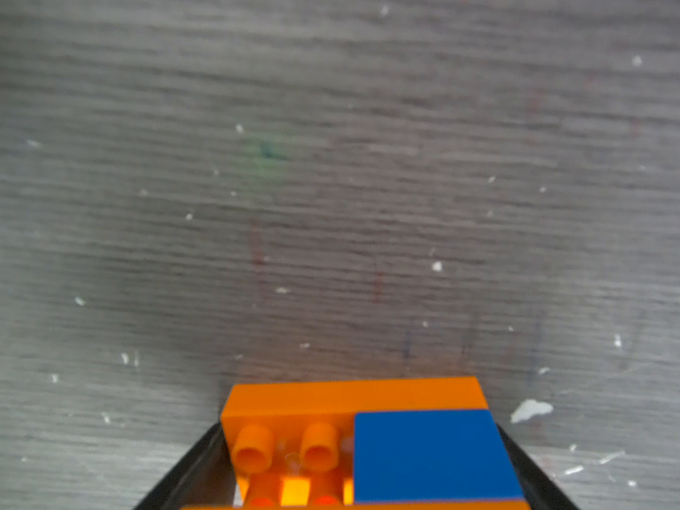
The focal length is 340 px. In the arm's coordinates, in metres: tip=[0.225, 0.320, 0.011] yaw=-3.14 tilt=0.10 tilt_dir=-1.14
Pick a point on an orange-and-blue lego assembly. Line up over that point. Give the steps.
Orange-and-blue lego assembly: pixel (350, 396)
Spot straight below the gripper: (367, 438)
Error right in the picture ~ -0.004 m
Error up in the picture ~ 0.019 m
Picture right, in the arm's axes = (cos(yaw), sin(yaw)) = (cos(-3.14), sin(-3.14)) = (-1.000, -0.002)
Picture up, in the arm's axes = (-sin(yaw), cos(yaw)) = (0.002, -1.000)
Move = error right * picture right + error up * picture up = -0.004 * (-1.000, -0.002) + 0.019 * (0.002, -1.000) = (0.004, -0.019) m
Target = tip + move = (0.225, 0.320) + (0.004, -0.019) = (0.229, 0.301) m
Distance to move = sqrt(0.004**2 + (-0.019)**2) = 0.019 m
Lined up before the move (within 0.02 m)? 0.019 < 0.02, so yes
